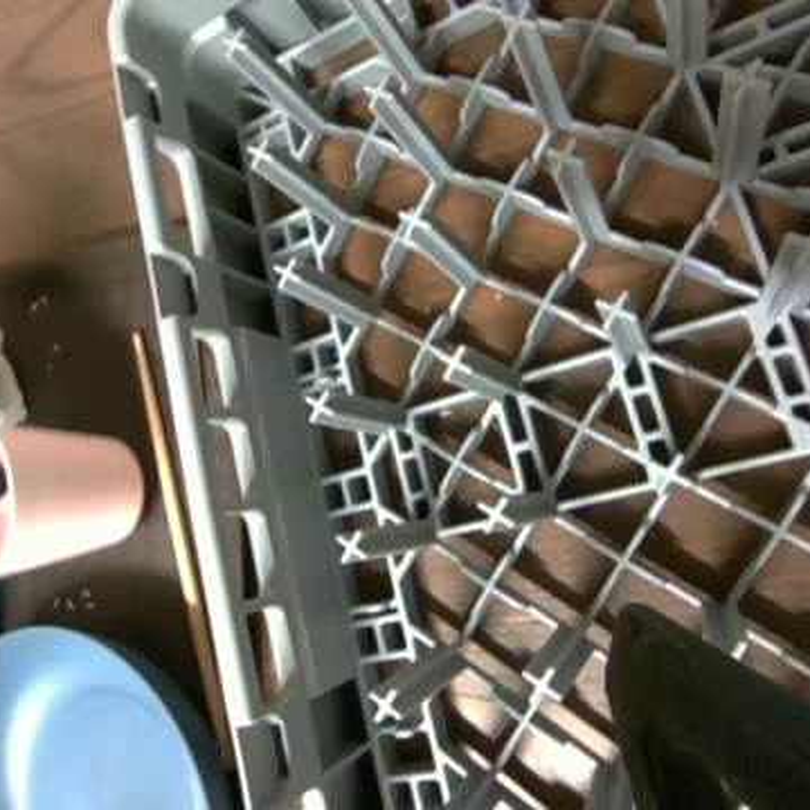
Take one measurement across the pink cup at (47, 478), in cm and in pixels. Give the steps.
True size ≈ 6.8 cm
Endpoints: (44, 564), (50, 429)
Apparent size = √((50 − 44)² + (564 − 429)²) = 135 px
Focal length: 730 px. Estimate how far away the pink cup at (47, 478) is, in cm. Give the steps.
Distance from the camera = focal length × true size / apparent size = 730 × 6.8 / 135 = 36.8 cm
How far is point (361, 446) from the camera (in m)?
0.35
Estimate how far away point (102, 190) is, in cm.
46.0
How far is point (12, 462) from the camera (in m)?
0.35
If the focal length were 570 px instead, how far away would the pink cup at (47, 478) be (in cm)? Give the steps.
Distance from the camera = focal length × true size / apparent size = 570 × 6.8 / 135 = 28.7 cm
